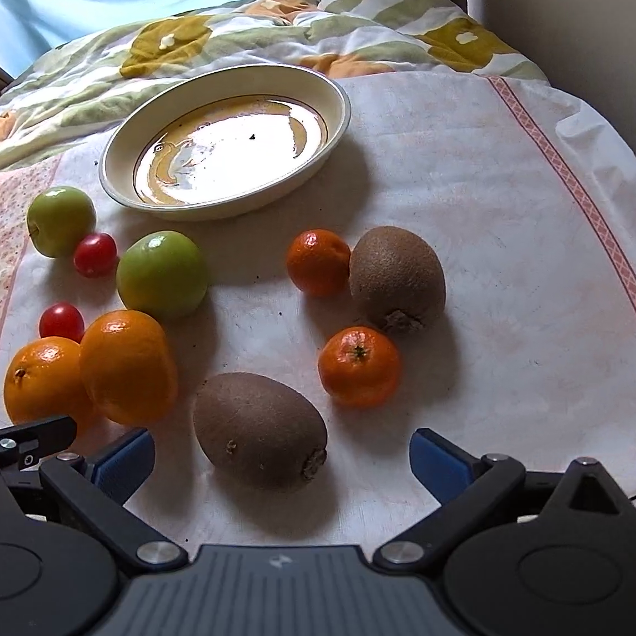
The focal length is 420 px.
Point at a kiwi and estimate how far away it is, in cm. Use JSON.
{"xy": [259, 430], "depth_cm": 16.7}
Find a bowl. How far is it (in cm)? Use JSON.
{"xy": [221, 144], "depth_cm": 31.1}
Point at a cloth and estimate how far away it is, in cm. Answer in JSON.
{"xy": [573, 340], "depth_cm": 19.3}
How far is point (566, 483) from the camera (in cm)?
6.9
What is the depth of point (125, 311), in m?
0.20
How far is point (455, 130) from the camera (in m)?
0.29
